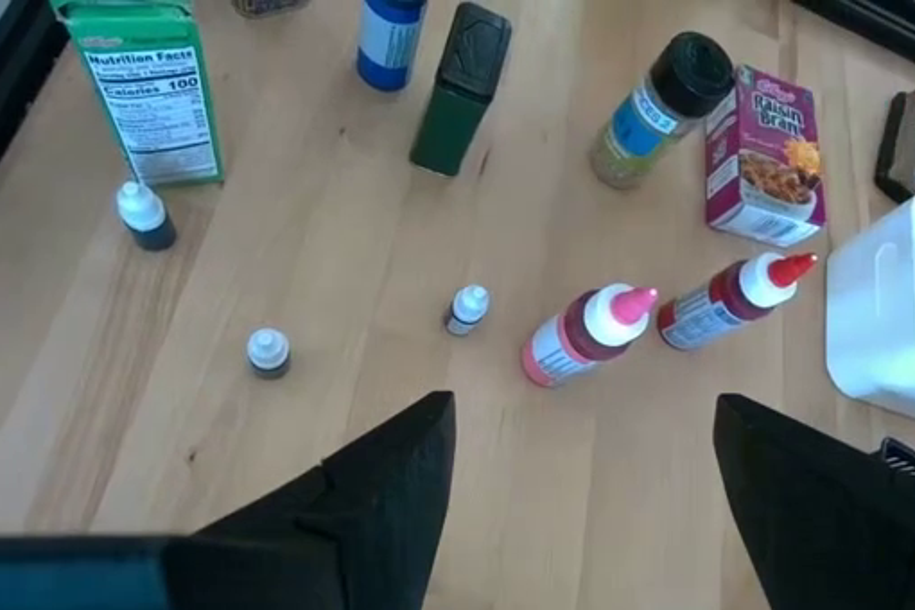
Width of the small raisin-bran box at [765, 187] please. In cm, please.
about 8.3 cm
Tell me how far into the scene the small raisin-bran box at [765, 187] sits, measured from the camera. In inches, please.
about 16.0 in
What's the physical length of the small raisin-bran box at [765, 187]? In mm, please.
about 129 mm
